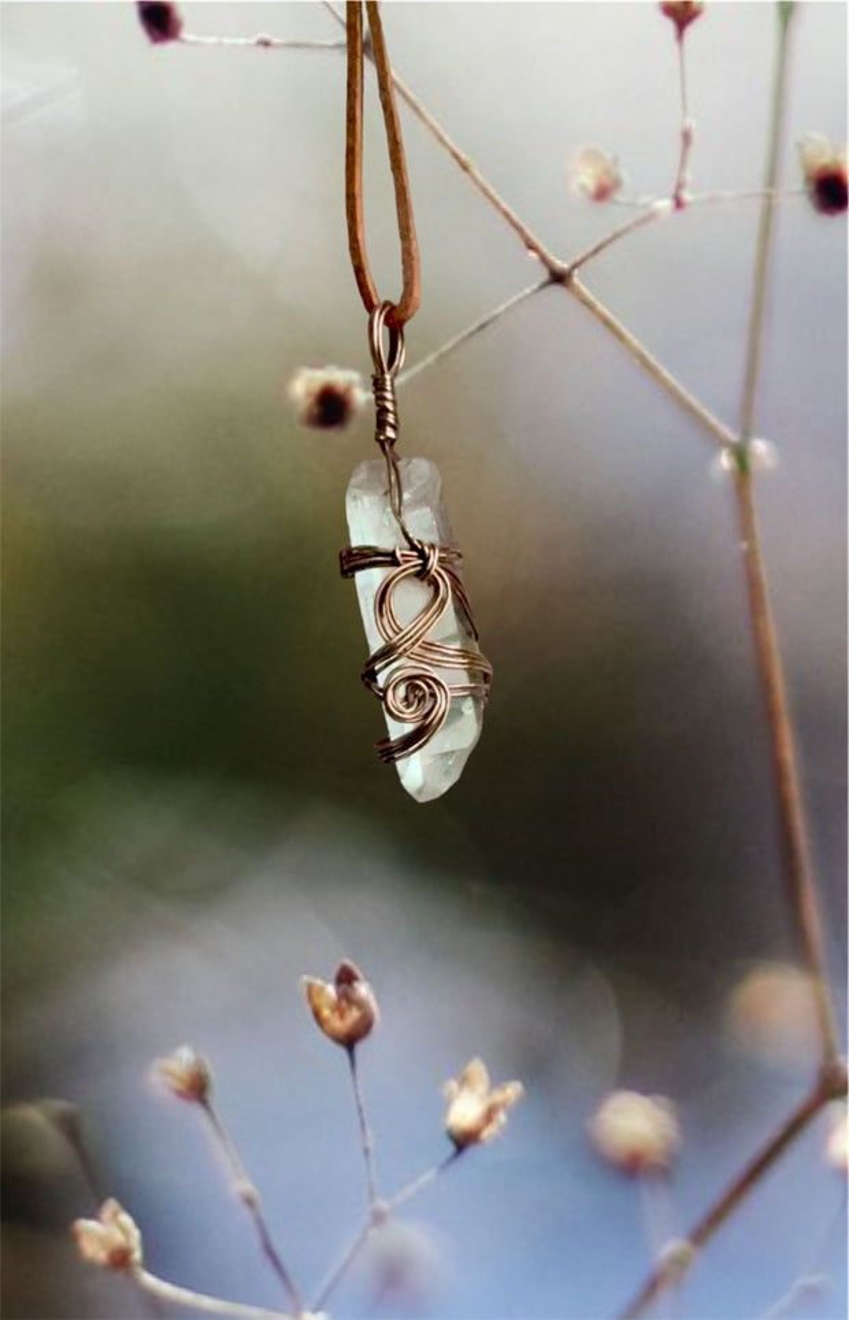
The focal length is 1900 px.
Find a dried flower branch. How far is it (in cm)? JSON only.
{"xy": [199, 1092], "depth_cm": 20.3}
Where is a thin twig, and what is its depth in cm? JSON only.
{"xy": [251, 1204], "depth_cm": 20.1}
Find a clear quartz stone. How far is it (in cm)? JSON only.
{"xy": [408, 604], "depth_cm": 15.9}
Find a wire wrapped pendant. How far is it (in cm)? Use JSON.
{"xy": [414, 600], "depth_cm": 15.9}
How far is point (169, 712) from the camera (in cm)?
20.9
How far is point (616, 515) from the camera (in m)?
0.21
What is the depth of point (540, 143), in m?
0.21
